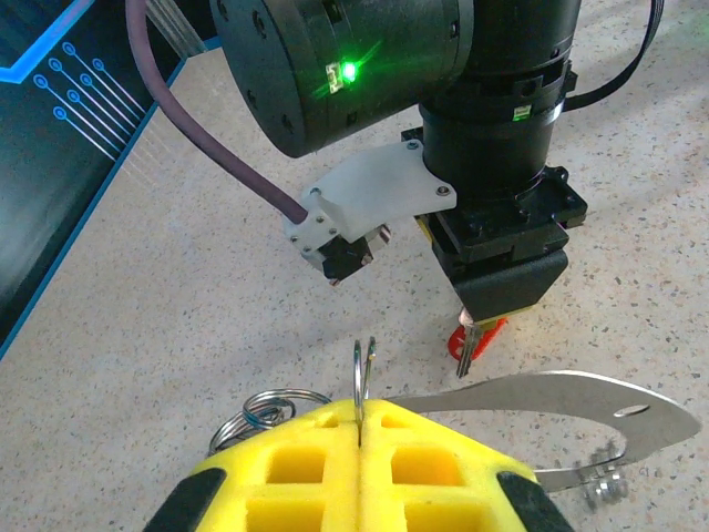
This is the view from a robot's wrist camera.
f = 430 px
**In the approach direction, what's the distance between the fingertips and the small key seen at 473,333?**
5.6 inches

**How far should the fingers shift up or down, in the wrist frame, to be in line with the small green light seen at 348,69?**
up 2.7 inches

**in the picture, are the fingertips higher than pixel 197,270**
no

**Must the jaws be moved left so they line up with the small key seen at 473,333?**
no

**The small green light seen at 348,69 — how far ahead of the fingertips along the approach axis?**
2.1 inches

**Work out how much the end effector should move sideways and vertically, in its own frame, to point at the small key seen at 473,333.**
right 2.6 inches, down 3.1 inches

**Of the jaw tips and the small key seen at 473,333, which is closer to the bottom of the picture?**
the jaw tips

